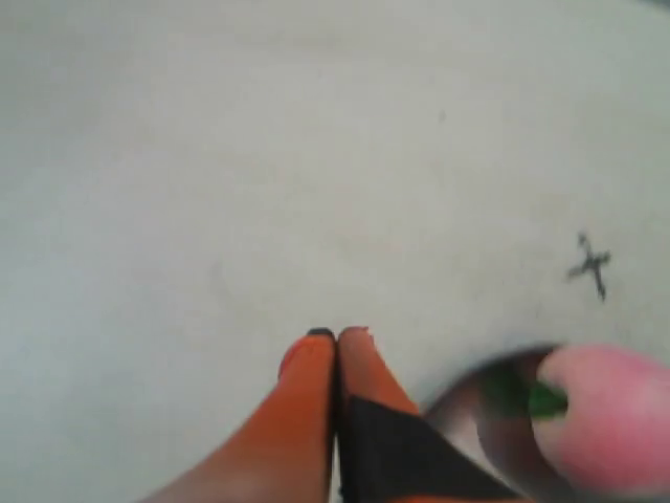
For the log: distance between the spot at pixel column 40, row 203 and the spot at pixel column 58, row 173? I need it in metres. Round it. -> From the spot at pixel column 40, row 203 to the spot at pixel column 58, row 173 it is 0.02 m.
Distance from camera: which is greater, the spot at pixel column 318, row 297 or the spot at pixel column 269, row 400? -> Between the spot at pixel column 269, row 400 and the spot at pixel column 318, row 297, the one that lies farther from the camera is the spot at pixel column 318, row 297.
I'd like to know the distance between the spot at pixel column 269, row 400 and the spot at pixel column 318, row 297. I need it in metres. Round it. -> From the spot at pixel column 269, row 400 to the spot at pixel column 318, row 297 it is 0.21 m.
